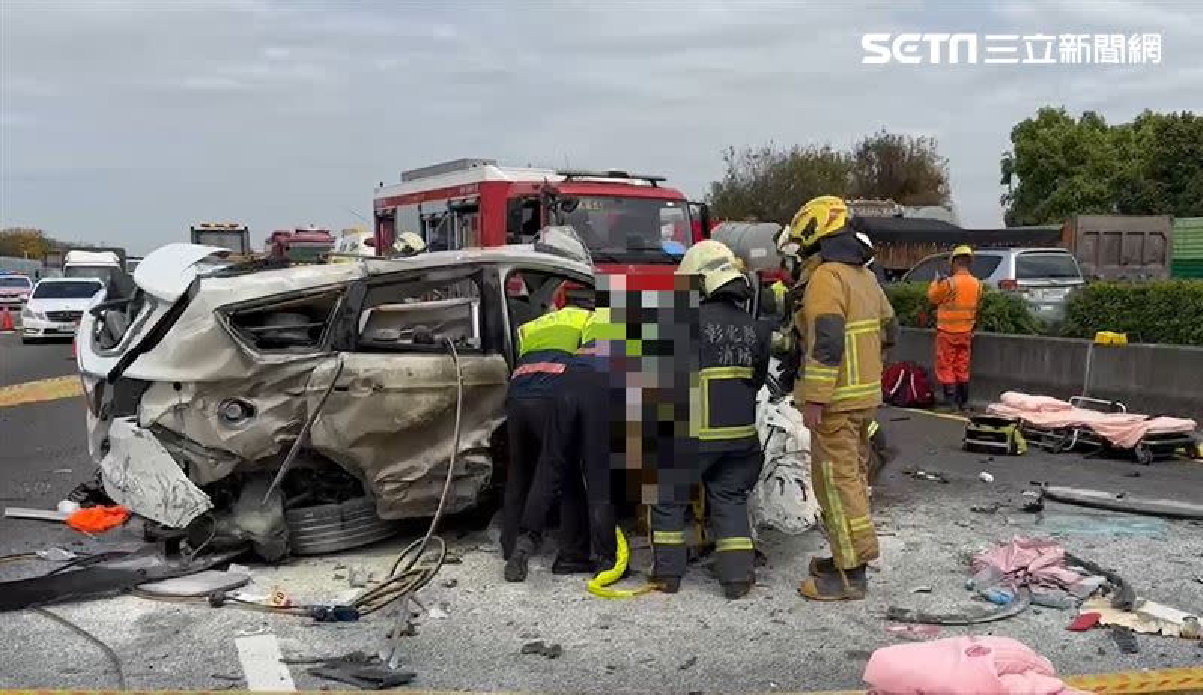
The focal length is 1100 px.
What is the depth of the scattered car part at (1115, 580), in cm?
491.8
